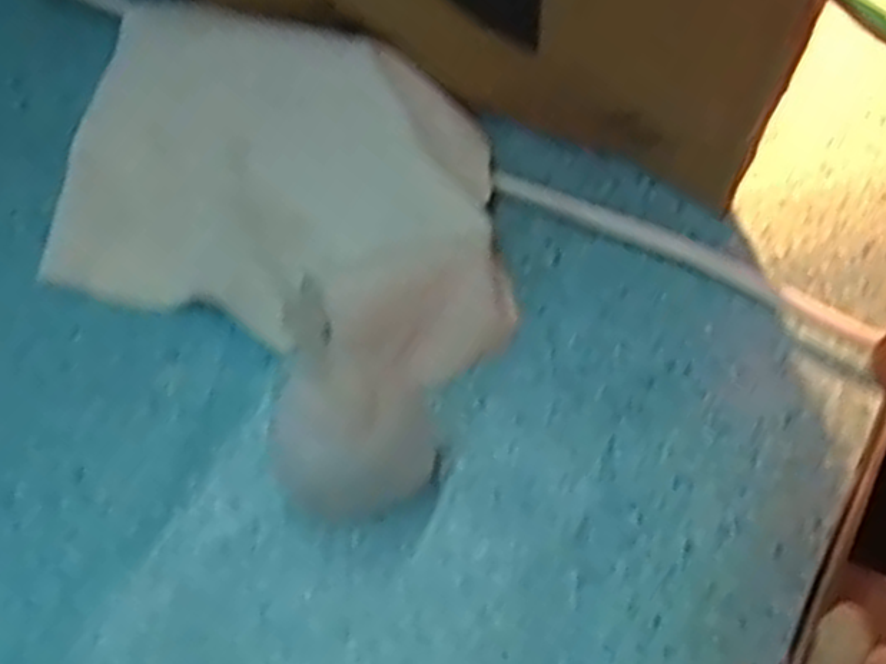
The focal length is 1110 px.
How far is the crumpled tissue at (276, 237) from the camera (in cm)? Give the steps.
Endpoints: (123, 17), (497, 349)
True size ≈ 12.4 cm
Size in pixels = √((497 - 123)² + (349 - 17)²) = 500 px
Depth = focal length · true size / size in pixels = 1110 · 12.4 / 500 = 27.5 cm
